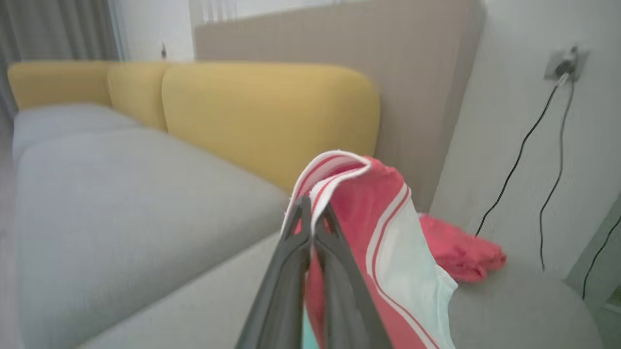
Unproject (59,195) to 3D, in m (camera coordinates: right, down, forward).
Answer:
(-0.606, 0.025, 0.544)

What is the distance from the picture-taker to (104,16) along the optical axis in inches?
94.89

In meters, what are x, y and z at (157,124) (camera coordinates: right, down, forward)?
(-0.885, -0.349, 1.351)

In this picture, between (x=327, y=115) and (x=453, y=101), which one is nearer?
(x=327, y=115)

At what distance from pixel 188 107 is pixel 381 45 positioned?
2.812ft

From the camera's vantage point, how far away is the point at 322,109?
2.007 feet

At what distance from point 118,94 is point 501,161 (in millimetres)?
2408

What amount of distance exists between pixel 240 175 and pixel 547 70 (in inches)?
39.37

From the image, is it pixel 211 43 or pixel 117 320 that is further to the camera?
pixel 211 43

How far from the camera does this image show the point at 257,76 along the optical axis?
2.476 feet

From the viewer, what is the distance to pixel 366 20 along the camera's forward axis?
755mm

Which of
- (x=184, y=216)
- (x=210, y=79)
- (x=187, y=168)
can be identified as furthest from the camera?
(x=210, y=79)

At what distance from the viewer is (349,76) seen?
2.119 ft

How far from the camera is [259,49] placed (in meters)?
1.115

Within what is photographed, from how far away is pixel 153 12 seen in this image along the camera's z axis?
1.722 meters

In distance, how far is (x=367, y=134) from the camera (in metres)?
0.738

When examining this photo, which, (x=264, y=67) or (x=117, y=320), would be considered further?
(x=264, y=67)

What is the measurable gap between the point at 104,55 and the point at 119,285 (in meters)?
3.336

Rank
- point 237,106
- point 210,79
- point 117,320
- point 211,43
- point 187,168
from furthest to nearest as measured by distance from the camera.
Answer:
1. point 211,43
2. point 210,79
3. point 237,106
4. point 187,168
5. point 117,320

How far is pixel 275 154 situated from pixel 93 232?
46.7cm

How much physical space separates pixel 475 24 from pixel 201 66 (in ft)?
3.362

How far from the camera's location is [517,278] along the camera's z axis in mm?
381

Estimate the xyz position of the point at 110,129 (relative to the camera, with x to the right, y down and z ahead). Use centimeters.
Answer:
(-99.2, -27.5, 114.2)
